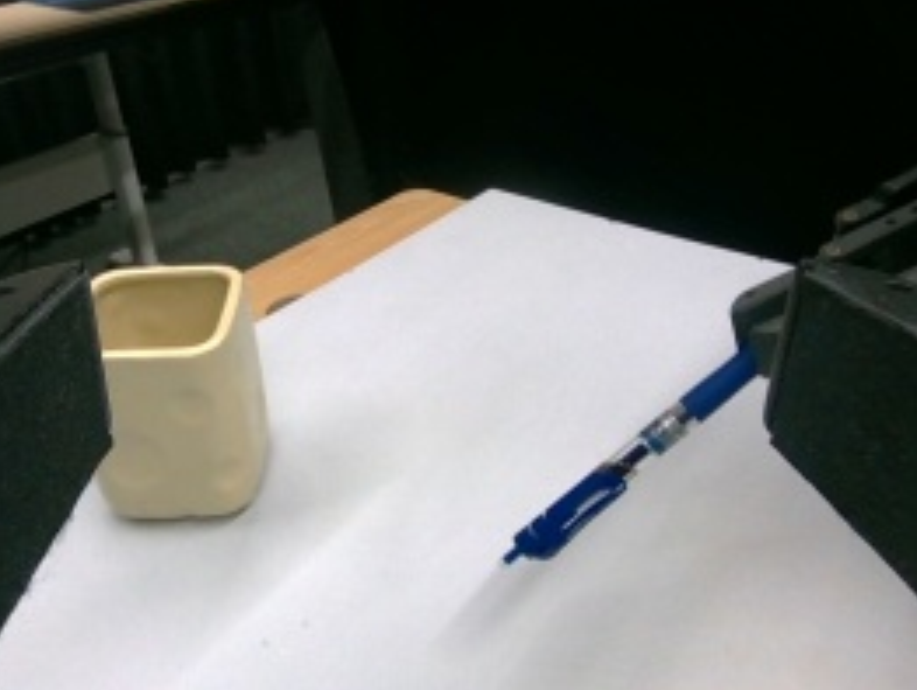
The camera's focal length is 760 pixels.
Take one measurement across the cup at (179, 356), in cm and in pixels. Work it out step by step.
True span ≈ 12.6 cm
Edge pixels: (176, 266), (185, 515)
Apparent span = √((185 − 176)² + (515 − 266)²) = 249 px
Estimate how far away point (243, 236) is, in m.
2.181
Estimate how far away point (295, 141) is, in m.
2.847
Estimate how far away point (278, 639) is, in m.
0.329
